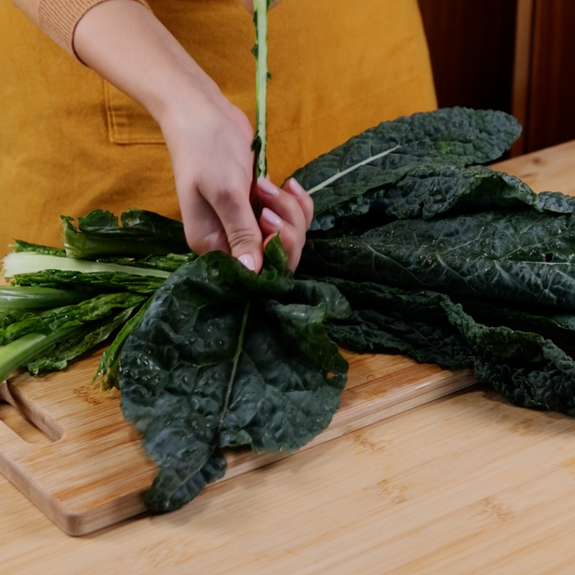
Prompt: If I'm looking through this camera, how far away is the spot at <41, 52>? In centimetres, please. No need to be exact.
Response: 131 cm

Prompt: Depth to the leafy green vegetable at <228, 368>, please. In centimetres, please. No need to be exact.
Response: 96 cm

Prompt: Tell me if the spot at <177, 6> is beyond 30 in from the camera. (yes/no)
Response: Yes

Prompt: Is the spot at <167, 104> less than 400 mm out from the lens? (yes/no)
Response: No

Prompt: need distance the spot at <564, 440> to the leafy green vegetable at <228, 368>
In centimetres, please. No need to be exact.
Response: 27 cm

